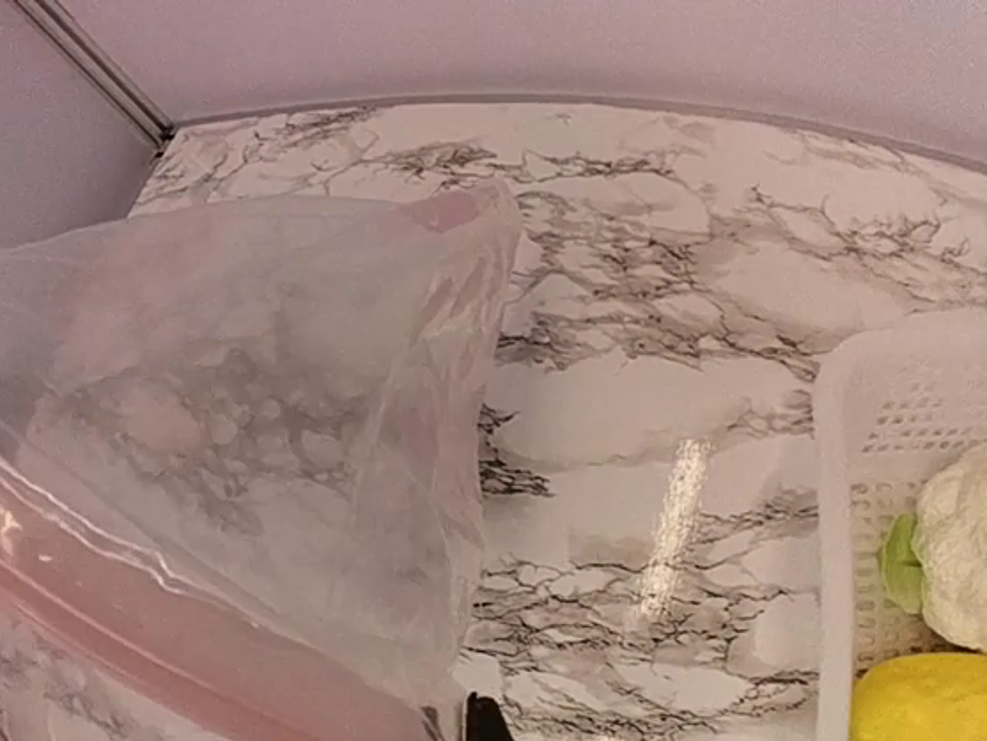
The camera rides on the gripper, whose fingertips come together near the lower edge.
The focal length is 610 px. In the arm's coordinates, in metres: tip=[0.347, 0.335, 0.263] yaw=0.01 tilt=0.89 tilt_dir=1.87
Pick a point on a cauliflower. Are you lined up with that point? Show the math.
Cauliflower: at (952, 568)
Where the gripper would land if it went straight down: (588, 673)
Offset right in the image: about 0.194 m
Offset up in the image: about 0.025 m
Image right, in the arm's axes = (cos(yaw), sin(yaw)) = (cos(0.01), sin(0.01)) = (1.000, 0.010)
Image up, in the arm's axes = (-sin(yaw), cos(yaw)) = (-0.010, 1.000)
Move = offset right * image right + offset up * image up = 0.194 * (1.000, 0.010) + 0.025 * (-0.010, 1.000) = (0.194, 0.027) m
Target = tip + move = (0.347, 0.335) + (0.194, 0.027) = (0.541, 0.362) m
Length of the move = sqrt(0.194^2 + 0.027^2) = 0.196 m
Lined up (within 0.02 m)? 0.196 >= 0.02, so no
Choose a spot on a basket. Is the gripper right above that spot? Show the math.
Basket: at (908, 397)
Where the gripper would land if it went straight down: (588, 673)
Offset right in the image: about 0.183 m
Offset up in the image: about 0.111 m
Image right, in the arm's axes = (cos(yaw), sin(yaw)) = (cos(0.01), sin(0.01)) = (1.000, 0.010)
Image up, in the arm's axes = (-sin(yaw), cos(yaw)) = (-0.010, 1.000)
Move = offset right * image right + offset up * image up = 0.183 * (1.000, 0.010) + 0.111 * (-0.010, 1.000) = (0.182, 0.113) m
Target = tip + move = (0.347, 0.335) + (0.182, 0.113) = (0.529, 0.448) m
Length of the move = sqrt(0.182^2 + 0.113^2) = 0.214 m
Lined up (within 0.02 m)? 0.214 >= 0.02, so no
